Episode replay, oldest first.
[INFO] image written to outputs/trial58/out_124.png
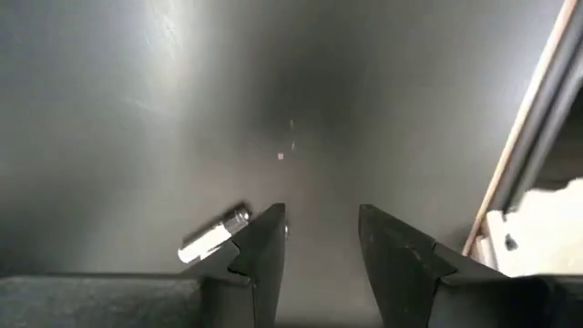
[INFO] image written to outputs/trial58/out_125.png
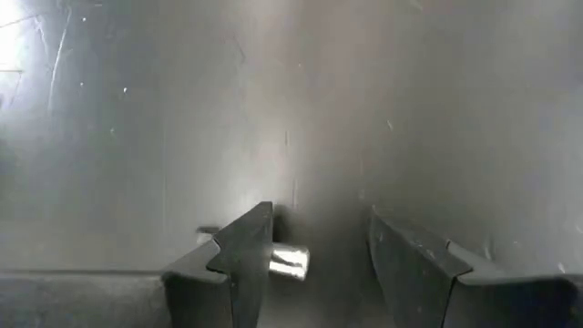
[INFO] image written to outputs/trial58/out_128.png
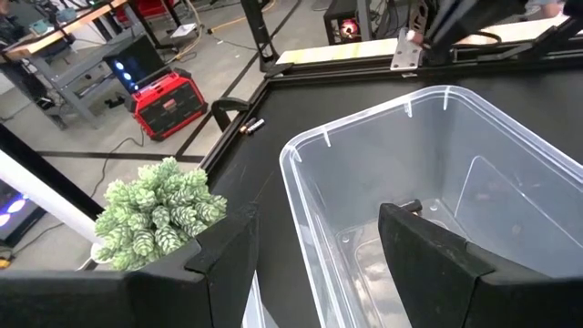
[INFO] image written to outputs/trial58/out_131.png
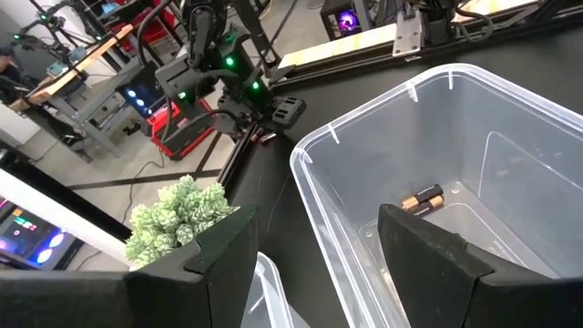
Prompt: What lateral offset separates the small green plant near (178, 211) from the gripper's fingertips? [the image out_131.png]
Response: Left 15.0 cm.

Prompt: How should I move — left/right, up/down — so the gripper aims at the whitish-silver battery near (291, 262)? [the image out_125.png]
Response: Left 1.1 cm / down 1.7 cm.

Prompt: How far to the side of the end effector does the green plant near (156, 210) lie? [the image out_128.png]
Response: Left 16.5 cm.

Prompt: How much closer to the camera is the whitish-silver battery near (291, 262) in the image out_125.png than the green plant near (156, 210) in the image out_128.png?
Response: 21.6 cm.

